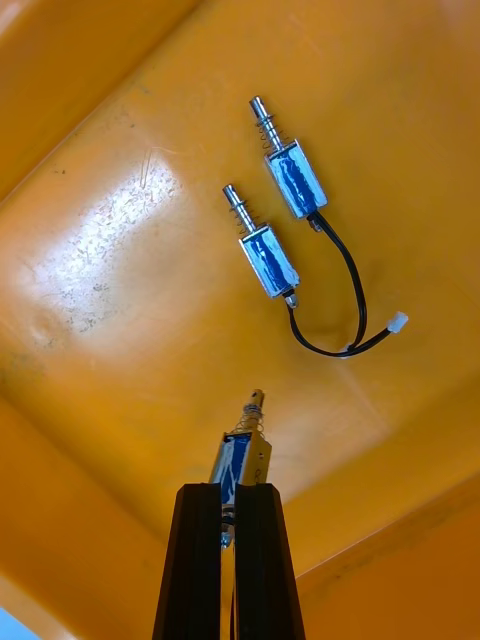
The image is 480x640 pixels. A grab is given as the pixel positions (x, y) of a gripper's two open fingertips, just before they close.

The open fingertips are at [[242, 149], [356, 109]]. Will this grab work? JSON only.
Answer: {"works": false, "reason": "off_balance"}

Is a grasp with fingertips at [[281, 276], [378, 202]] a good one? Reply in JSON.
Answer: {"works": true}

